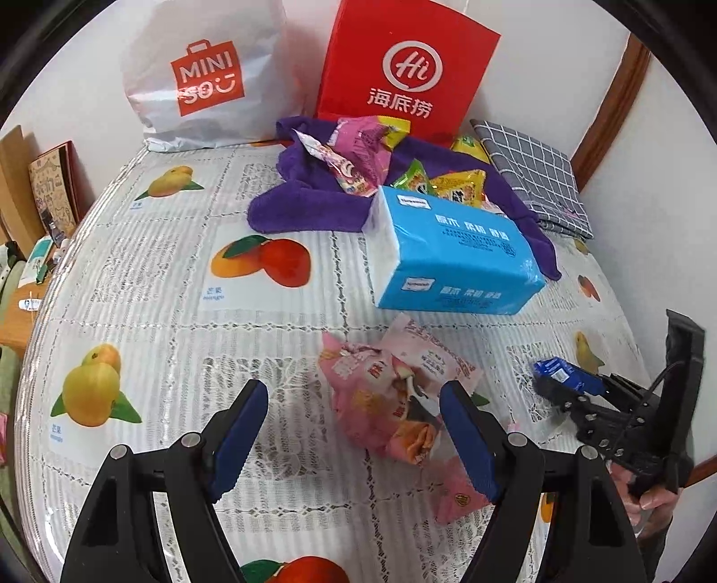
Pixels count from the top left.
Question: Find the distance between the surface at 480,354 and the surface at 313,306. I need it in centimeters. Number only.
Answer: 14.2

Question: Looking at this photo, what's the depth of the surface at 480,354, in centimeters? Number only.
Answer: 21.3

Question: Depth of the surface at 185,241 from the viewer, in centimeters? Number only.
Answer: 20.3

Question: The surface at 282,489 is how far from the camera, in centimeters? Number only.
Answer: 12.8

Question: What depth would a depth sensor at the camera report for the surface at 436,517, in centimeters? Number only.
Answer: 13.4

